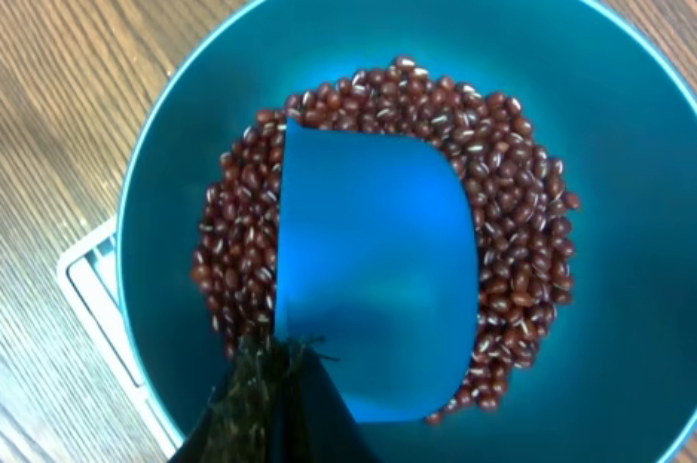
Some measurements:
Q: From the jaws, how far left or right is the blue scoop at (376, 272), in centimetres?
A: 1.9 cm to the right
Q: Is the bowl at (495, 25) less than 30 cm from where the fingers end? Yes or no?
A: yes
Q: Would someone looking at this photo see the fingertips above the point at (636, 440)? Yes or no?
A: yes
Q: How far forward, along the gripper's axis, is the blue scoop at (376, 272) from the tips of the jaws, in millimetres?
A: 18 mm
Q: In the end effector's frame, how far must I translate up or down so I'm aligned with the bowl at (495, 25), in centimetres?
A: 5.7 cm up
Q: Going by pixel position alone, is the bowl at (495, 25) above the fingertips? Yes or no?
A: yes
